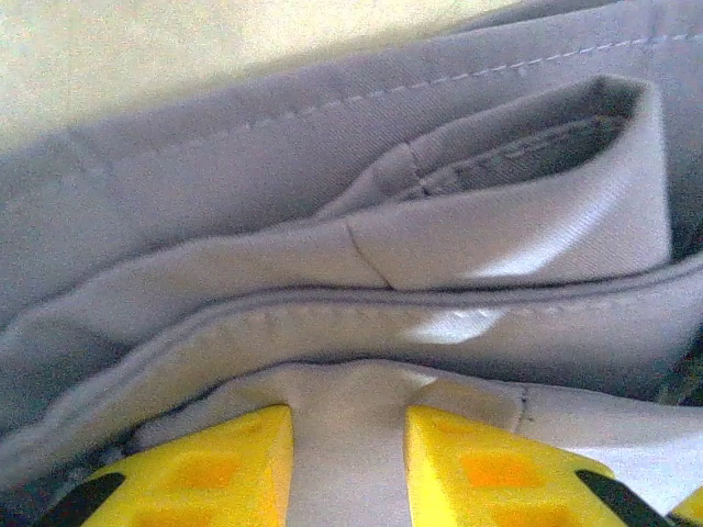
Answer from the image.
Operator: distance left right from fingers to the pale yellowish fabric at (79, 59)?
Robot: Left 4.0 cm
